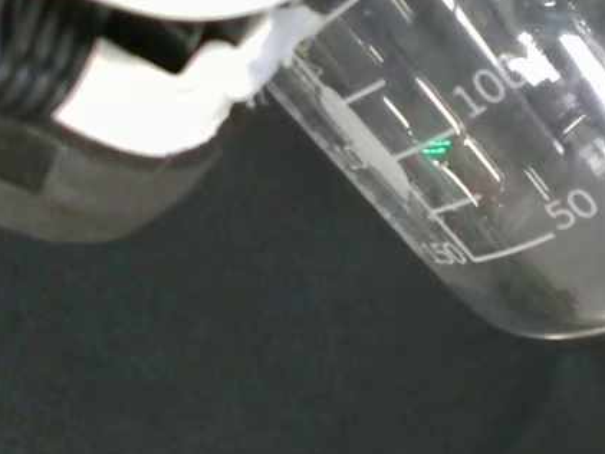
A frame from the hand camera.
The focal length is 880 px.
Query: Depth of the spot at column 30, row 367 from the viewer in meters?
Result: 0.239 m.
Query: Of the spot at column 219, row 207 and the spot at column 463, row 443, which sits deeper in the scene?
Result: The spot at column 463, row 443.
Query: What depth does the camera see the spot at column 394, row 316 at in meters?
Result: 0.288 m.
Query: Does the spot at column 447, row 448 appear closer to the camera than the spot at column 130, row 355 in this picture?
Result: Nope.
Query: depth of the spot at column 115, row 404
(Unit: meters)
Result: 0.249 m.
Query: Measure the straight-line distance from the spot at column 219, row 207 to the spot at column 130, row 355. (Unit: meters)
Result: 0.049 m.
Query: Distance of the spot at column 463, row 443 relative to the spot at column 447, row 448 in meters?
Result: 0.007 m.
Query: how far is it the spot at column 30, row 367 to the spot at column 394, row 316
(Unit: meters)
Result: 0.113 m.
